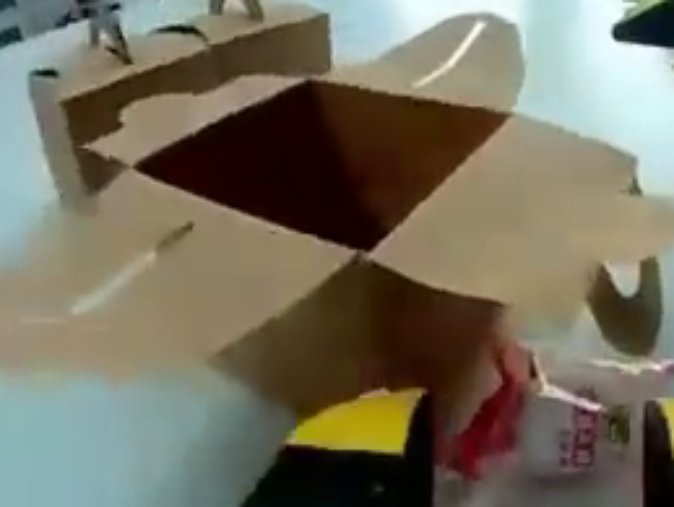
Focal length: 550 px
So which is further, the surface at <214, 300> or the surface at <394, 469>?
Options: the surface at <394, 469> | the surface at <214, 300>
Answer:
the surface at <214, 300>
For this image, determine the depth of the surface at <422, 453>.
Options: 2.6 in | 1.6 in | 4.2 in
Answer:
4.2 in
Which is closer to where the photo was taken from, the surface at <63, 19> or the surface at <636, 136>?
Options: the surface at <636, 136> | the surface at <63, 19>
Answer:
the surface at <636, 136>
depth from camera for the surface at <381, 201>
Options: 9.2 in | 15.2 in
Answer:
9.2 in
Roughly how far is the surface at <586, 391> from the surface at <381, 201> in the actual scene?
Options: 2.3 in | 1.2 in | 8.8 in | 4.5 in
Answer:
4.5 in
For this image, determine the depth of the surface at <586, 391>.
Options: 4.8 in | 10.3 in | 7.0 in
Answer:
7.0 in
